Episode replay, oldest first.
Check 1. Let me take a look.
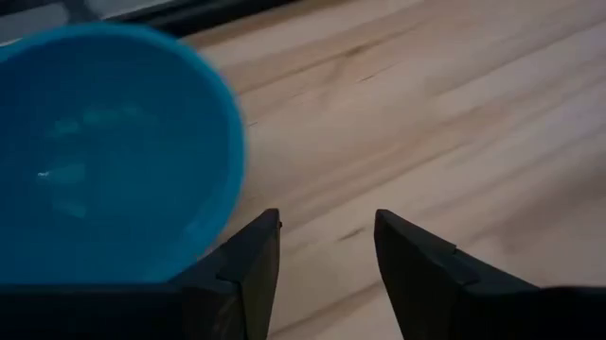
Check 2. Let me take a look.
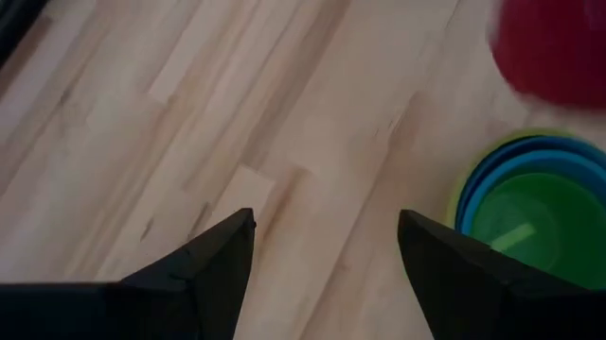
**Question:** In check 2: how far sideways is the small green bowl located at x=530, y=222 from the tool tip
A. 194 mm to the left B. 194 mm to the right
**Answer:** B. 194 mm to the right

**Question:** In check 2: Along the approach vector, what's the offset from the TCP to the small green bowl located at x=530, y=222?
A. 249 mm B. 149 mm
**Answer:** B. 149 mm

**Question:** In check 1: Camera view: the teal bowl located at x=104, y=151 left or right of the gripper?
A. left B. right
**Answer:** A. left

